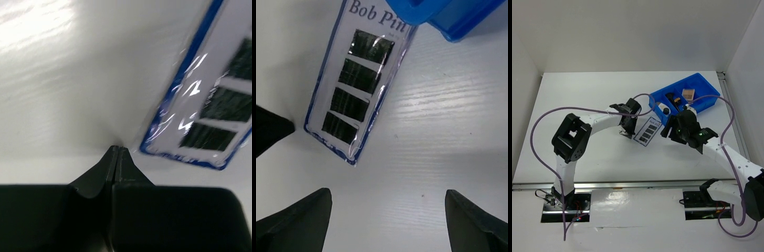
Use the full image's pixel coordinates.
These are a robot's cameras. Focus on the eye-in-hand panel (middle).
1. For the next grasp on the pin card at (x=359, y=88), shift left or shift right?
Left, I think.
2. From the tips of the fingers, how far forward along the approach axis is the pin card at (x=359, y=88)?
Roughly 14.2 cm.
